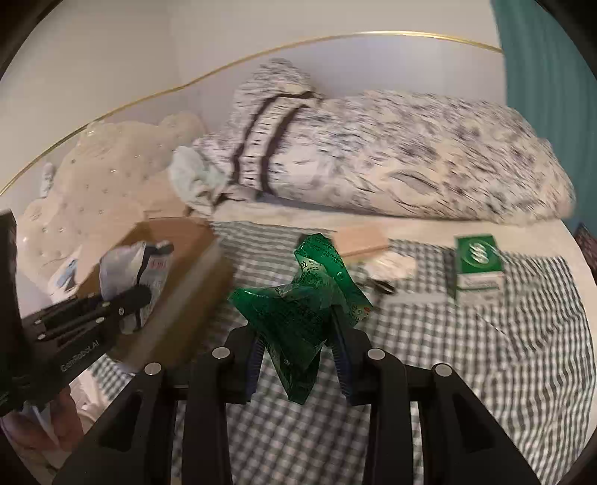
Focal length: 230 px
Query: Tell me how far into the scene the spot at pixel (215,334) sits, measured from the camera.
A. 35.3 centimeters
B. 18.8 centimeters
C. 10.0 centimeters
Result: A
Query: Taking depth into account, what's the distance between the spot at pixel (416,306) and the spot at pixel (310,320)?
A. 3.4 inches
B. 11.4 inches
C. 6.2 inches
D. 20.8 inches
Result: B
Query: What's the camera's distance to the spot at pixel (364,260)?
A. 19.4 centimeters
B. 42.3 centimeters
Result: B
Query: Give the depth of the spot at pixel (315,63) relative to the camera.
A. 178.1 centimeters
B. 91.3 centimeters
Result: B
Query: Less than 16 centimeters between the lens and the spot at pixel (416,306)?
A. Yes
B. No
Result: B
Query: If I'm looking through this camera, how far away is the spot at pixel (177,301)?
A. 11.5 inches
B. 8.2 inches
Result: A
